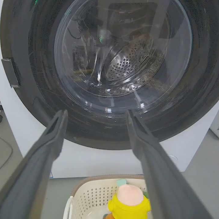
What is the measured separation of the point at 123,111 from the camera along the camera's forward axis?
0.423m

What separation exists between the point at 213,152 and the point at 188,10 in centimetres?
70.3

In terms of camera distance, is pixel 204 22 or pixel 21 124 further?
pixel 21 124

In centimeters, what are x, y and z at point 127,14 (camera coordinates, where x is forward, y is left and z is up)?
(30.8, -3.8, 20.2)

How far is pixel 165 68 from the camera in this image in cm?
39.7

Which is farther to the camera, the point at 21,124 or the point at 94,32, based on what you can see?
the point at 21,124

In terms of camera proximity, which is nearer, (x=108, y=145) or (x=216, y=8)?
(x=216, y=8)

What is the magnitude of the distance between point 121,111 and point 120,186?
8.69 inches

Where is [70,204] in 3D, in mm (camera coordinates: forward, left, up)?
(375, 100, -243)

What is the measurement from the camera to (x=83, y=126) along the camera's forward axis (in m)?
0.393

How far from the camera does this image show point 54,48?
1.049ft

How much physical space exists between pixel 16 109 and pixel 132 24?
354 millimetres

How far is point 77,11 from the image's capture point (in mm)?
288

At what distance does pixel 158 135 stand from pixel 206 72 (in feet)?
0.628

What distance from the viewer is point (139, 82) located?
42.0cm

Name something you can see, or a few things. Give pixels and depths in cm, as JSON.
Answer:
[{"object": "washing machine door", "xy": [125, 70], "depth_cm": 39.6}]

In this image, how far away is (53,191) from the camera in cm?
55.1

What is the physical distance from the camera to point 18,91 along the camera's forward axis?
0.315 meters
